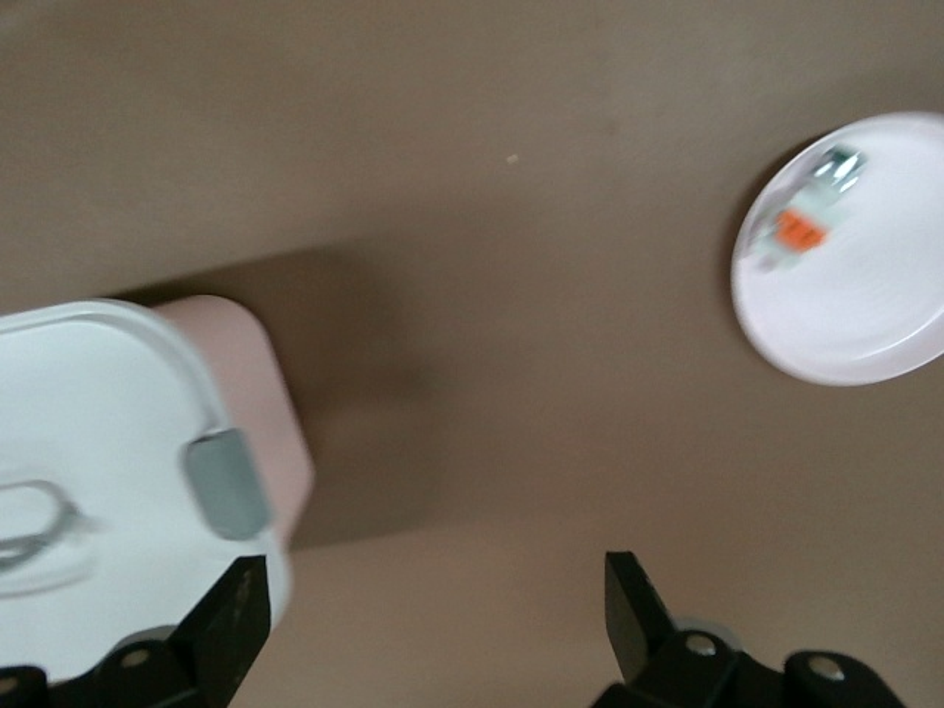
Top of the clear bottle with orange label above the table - 2.9 centimeters
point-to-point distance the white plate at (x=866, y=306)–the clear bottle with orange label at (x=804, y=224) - 9.6 centimeters
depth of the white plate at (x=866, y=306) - 41.9 centimeters
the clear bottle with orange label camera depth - 37.8 centimeters
